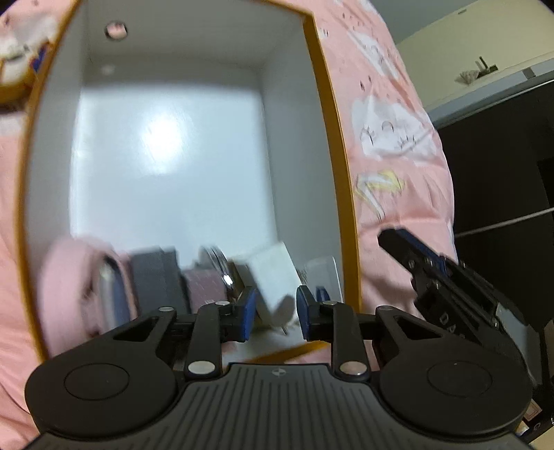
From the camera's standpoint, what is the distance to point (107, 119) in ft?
0.643

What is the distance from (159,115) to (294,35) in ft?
0.537

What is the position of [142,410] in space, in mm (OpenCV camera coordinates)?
(-30, 40, 40)

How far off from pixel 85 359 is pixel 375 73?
0.820 meters

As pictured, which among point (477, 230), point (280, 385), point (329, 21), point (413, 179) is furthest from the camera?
point (477, 230)

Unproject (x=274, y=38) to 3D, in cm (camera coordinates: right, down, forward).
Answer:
(-0.4, -20.9, 22.7)

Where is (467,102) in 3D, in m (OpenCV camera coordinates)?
(1.511, -1.004, 1.448)

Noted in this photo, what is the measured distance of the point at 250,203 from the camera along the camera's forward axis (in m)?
0.266

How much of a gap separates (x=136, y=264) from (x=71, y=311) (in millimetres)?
59

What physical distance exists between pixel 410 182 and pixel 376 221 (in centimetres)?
9.2

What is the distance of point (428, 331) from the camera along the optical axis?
7.4 cm

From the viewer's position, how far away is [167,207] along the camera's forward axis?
0.733 feet

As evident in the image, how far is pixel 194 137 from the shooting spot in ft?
0.793

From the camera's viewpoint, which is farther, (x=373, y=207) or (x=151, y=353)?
(x=373, y=207)

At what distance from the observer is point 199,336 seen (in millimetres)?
75

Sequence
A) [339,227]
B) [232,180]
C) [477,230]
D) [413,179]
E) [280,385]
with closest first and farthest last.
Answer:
[280,385] < [339,227] < [232,180] < [413,179] < [477,230]

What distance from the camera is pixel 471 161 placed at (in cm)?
155.1

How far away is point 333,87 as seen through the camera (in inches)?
12.99

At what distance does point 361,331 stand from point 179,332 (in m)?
0.070

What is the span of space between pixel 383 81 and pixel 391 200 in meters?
0.573

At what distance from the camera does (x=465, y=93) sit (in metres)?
1.451

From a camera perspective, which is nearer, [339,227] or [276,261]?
[276,261]

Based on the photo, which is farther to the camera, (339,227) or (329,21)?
(329,21)
